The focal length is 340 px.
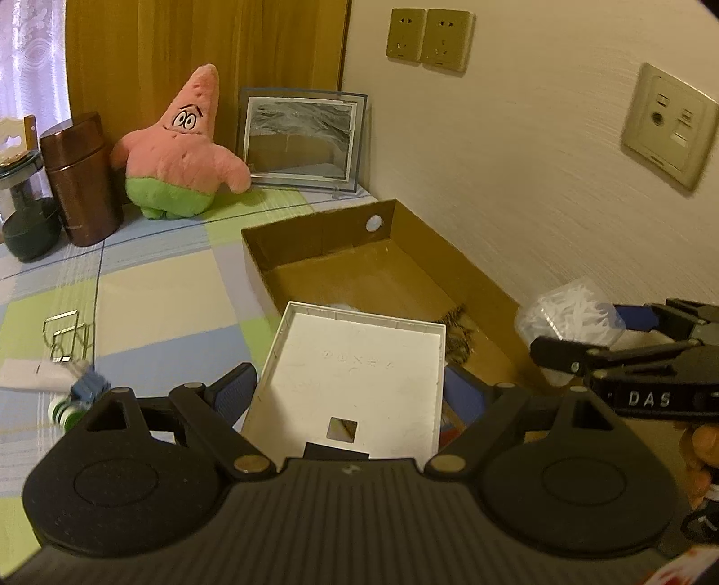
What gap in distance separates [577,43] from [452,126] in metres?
0.206

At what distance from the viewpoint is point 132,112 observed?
0.409m

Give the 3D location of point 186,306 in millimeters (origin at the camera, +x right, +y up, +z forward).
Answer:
(-185, -23, 348)

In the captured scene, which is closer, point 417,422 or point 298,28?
point 417,422

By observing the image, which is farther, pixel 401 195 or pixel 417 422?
pixel 401 195

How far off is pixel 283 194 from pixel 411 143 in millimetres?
231

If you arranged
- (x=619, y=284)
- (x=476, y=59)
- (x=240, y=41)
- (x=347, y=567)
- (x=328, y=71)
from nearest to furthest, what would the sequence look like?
(x=347, y=567) < (x=619, y=284) < (x=476, y=59) < (x=240, y=41) < (x=328, y=71)

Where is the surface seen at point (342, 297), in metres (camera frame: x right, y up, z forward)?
(-0.008, -0.013, 0.380)

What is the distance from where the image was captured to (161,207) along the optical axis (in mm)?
440

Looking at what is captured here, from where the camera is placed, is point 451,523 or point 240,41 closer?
point 451,523

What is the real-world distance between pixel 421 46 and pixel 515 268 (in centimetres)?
32.7

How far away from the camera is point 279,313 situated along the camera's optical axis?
26.6cm

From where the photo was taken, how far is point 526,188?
32.0cm

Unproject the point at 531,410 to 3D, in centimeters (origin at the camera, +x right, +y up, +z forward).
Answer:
(5.2, -3.5, 8.0)

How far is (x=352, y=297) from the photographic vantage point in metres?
0.381

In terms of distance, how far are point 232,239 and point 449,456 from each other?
0.439 metres

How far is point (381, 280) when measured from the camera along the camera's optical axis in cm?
40.9

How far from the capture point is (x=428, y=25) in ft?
1.128

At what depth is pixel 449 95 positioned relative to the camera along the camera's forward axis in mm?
372

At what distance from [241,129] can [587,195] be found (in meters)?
0.522

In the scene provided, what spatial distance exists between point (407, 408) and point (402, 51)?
1.590 ft

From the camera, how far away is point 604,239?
252mm

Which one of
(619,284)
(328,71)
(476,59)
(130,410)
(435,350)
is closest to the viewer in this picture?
(130,410)
